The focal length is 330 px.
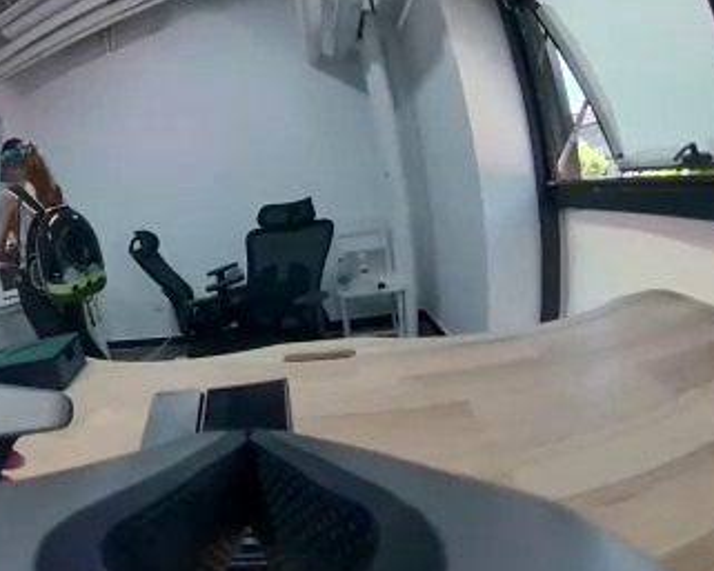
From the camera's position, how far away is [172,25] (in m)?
1.85

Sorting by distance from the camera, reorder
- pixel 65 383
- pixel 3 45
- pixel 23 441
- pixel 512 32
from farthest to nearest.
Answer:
pixel 3 45 → pixel 512 32 → pixel 65 383 → pixel 23 441

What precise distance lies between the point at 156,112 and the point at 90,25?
0.85m

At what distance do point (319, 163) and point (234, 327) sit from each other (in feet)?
4.11

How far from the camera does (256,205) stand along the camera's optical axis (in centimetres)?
222.5

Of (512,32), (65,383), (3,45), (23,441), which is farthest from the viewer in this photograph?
(3,45)

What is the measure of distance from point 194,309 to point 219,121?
4.531 ft

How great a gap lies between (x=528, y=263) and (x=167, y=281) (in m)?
1.85

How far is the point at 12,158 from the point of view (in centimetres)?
87.8

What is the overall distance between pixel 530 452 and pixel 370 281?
173.0 cm

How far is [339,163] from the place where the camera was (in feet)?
7.30

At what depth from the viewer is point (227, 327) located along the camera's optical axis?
67.67 inches

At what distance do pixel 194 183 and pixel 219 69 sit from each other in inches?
34.03

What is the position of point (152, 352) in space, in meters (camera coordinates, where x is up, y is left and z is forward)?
(-0.536, 1.509, 2.182)

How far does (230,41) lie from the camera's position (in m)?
1.95

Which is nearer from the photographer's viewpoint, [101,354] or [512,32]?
[512,32]

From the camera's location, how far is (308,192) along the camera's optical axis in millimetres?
2244

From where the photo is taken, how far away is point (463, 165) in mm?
1411

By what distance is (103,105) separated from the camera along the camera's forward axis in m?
1.90

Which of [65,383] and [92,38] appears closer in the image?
[65,383]

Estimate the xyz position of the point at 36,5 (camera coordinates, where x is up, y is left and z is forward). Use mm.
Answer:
(2009, 2023, 1148)

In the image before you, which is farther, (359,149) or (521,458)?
(359,149)

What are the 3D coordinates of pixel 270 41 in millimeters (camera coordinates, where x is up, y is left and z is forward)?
(1736, 505, 1987)
